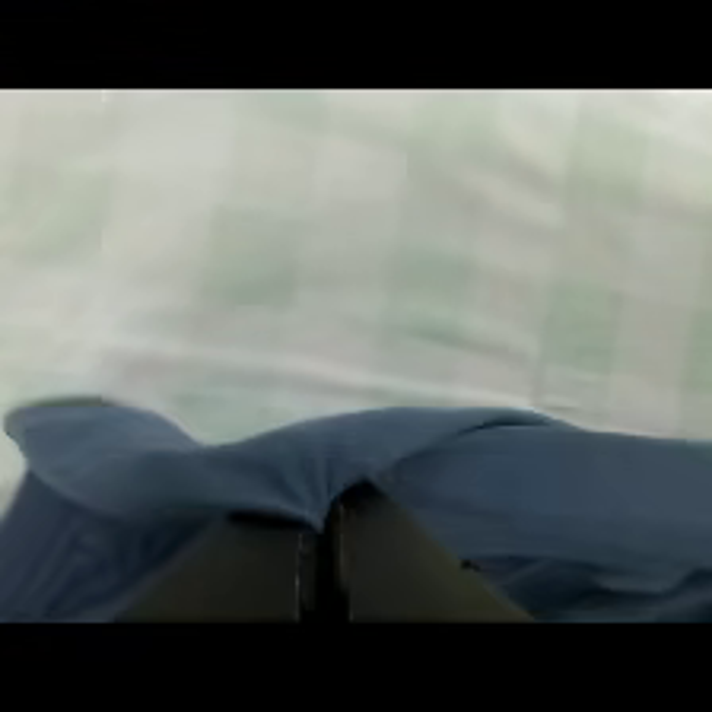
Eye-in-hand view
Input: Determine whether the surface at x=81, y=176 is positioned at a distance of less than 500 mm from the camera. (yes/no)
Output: yes
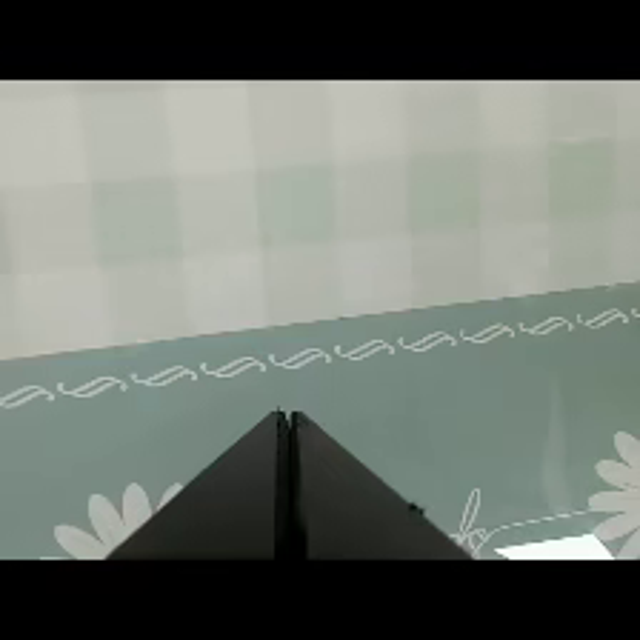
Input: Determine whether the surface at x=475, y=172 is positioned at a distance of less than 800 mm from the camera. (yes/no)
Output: yes
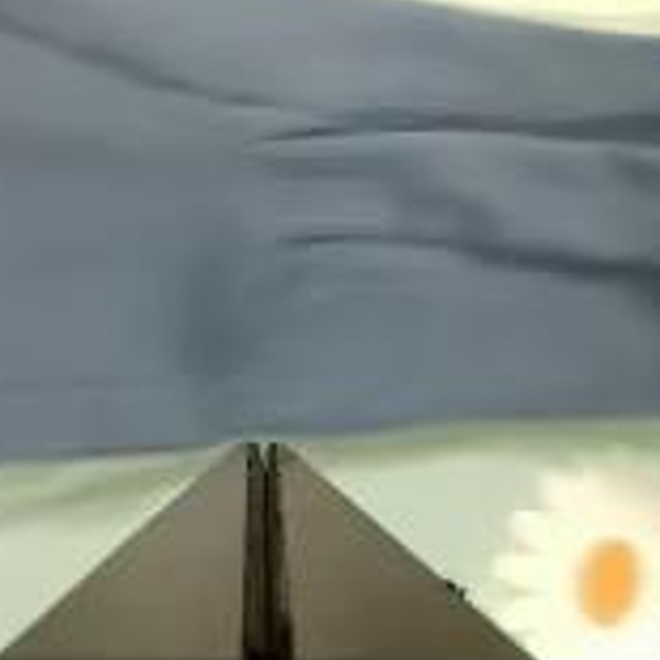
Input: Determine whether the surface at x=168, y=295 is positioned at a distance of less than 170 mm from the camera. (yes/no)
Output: no
